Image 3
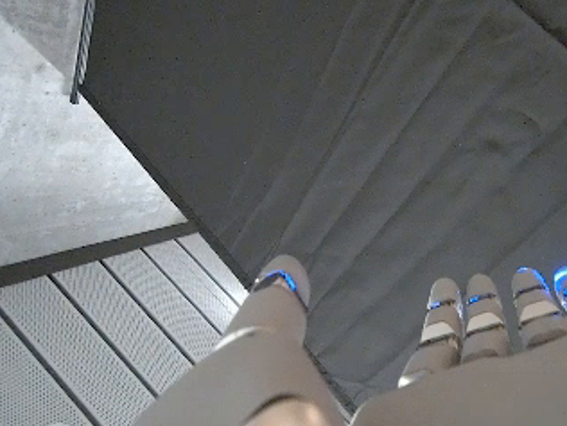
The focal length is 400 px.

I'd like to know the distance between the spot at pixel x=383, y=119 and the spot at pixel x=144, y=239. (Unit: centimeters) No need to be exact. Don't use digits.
one hundred sixty-one centimetres
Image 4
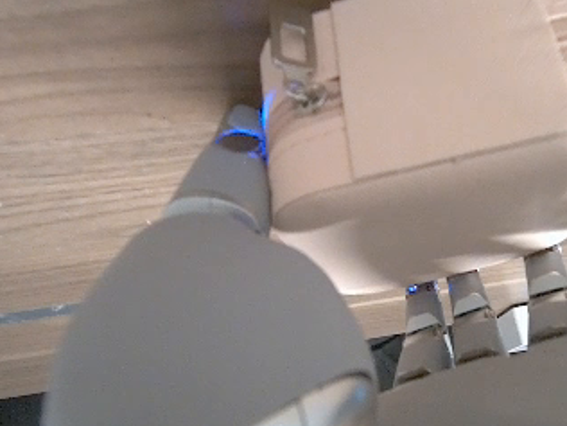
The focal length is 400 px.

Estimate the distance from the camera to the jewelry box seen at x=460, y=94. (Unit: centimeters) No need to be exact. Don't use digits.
eight centimetres
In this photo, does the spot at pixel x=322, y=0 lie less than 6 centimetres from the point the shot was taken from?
no
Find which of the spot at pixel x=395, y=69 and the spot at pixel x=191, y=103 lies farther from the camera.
the spot at pixel x=191, y=103
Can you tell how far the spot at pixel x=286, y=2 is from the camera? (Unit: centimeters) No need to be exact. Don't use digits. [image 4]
eleven centimetres
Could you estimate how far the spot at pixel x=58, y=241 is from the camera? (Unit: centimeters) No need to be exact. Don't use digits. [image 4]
twenty-two centimetres
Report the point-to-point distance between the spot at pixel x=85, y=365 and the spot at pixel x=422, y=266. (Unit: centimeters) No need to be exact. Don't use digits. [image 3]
one hundred twenty-five centimetres
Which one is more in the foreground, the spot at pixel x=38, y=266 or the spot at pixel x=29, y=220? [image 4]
the spot at pixel x=29, y=220
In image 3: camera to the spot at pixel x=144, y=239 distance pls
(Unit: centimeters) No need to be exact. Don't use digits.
two hundred ten centimetres
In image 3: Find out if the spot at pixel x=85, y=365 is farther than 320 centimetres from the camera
no
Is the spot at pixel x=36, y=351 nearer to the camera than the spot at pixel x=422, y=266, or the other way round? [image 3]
the spot at pixel x=422, y=266
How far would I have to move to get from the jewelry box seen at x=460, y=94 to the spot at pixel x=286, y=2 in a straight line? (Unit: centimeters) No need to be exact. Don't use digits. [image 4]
six centimetres
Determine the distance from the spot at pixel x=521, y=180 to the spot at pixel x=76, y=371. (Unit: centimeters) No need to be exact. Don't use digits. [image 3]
one hundred forty-six centimetres
